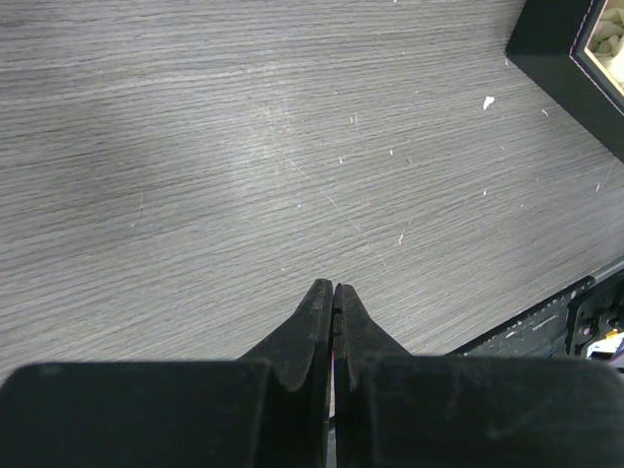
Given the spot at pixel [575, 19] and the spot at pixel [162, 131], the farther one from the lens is the spot at pixel [575, 19].
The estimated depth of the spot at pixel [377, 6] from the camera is 217 mm.
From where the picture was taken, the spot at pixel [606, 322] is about 454 mm away.
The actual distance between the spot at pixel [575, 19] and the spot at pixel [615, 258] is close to 312 mm.
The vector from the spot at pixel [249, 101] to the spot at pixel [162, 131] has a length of 41 mm.
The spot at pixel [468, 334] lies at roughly 350 mm from the camera.
